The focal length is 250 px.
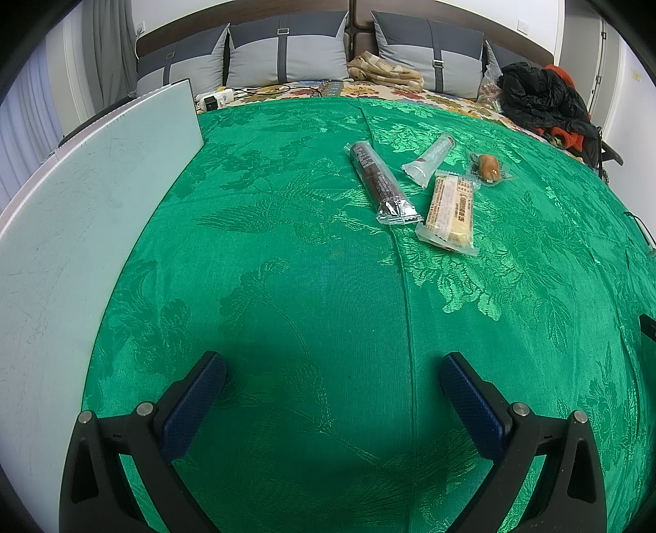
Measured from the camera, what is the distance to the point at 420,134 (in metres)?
0.283

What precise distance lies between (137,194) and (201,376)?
0.594 ft

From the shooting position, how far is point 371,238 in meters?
0.164

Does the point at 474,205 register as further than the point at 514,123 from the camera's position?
No

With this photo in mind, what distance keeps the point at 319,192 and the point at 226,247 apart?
0.282 feet

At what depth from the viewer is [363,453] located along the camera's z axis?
3.59 inches

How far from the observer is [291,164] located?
22.6cm

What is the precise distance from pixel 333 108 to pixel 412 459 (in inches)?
17.48

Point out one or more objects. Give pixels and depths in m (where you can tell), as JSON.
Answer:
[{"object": "pale board", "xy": [82, 213]}, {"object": "headboard stand grey pillows", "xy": [286, 53]}, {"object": "green brocade cloth", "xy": [311, 295], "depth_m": 0.139}, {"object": "white power strip", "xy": [215, 98], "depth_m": 0.652}, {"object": "folded beige blanket", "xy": [385, 71], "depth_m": 0.777}]

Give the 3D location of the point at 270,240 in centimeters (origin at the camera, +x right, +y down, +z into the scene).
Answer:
(-4.0, -2.8, 16.5)

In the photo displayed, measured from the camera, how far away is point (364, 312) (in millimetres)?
132

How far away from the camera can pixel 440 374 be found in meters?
0.109

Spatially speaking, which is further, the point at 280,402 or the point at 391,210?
the point at 391,210

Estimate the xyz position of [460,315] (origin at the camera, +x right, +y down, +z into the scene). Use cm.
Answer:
(7.4, 1.9, 13.0)

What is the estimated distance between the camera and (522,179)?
23.5cm

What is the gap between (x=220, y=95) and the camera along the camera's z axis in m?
0.662

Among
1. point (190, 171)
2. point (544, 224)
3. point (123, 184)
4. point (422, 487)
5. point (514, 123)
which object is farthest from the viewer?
point (514, 123)

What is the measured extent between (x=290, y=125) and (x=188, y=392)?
340 millimetres
